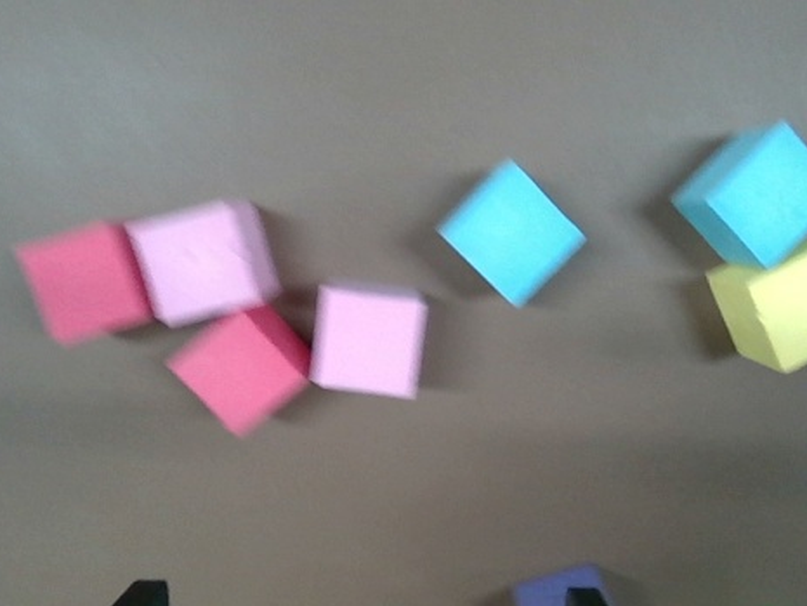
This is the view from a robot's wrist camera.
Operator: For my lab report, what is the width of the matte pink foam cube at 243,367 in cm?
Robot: 7.4
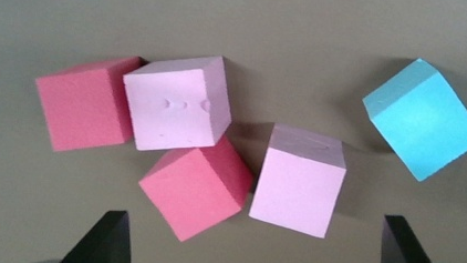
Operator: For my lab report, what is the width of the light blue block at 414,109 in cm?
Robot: 5.8
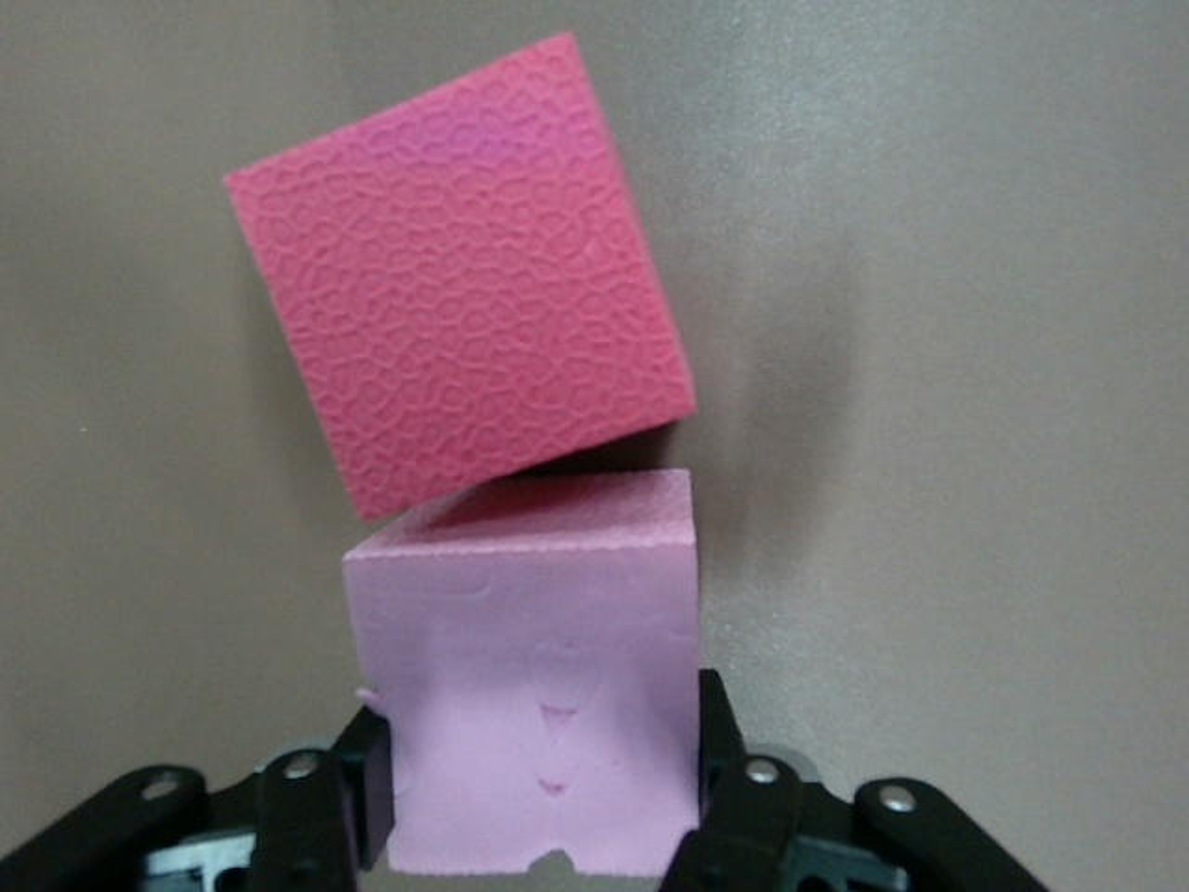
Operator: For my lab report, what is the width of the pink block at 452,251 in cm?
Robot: 5.9
